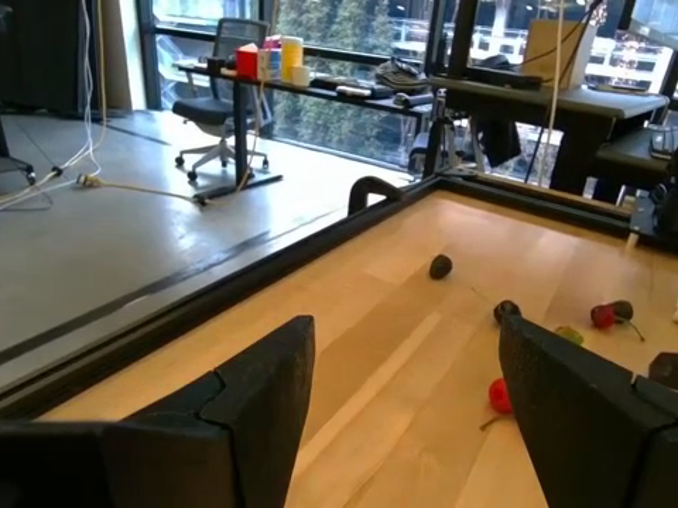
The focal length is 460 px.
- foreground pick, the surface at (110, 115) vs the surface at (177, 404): The surface at (177, 404).
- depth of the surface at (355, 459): 27.6 centimeters.
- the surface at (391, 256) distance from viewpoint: 52.7 centimeters.
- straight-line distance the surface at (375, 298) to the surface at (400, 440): 17.2 centimeters.
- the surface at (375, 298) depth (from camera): 44.4 centimeters.
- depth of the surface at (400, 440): 29.0 centimeters.
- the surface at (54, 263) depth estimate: 210.7 centimeters.
